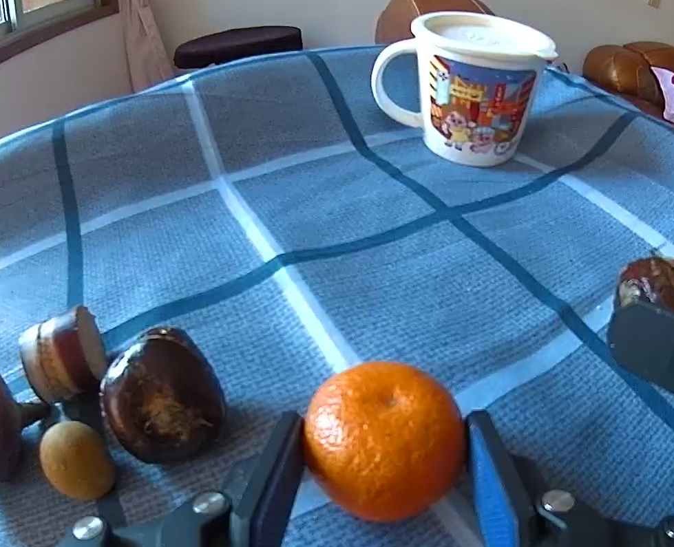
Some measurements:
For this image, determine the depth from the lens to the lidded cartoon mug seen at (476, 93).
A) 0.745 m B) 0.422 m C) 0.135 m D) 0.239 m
D)
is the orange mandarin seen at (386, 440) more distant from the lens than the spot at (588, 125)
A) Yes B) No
B)
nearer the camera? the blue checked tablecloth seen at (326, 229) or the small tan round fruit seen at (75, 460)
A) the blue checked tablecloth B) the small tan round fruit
B)
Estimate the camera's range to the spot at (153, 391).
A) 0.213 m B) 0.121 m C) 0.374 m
B)
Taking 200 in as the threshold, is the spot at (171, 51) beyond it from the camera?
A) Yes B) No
B)
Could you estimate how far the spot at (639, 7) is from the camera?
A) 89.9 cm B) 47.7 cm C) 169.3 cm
C)
